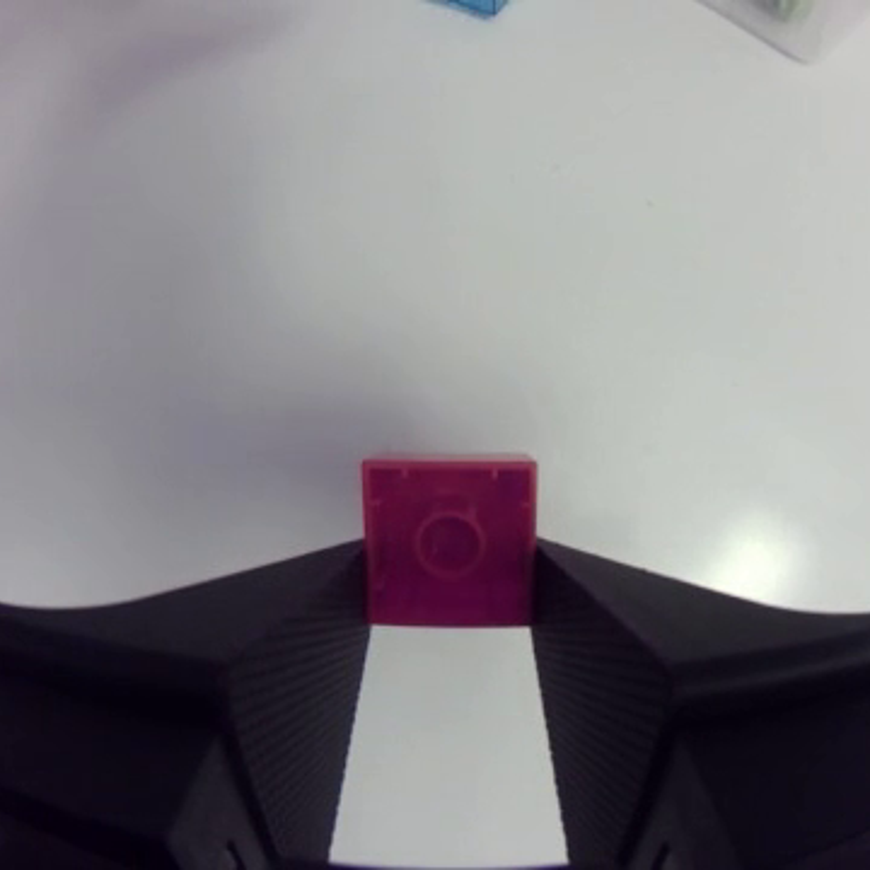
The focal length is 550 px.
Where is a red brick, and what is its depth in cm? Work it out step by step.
Pixel: (453, 537)
Edges: (363, 542), (535, 542)
Size in the image = 535 − 363 = 172 px
Physical size ≈ 3.1 cm
Depth = focal length × physical size ÷ size in the image = 550 × 3.1 ÷ 172 = 9.9 cm
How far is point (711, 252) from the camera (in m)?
0.162
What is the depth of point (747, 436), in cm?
15.6
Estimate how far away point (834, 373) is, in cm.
15.6
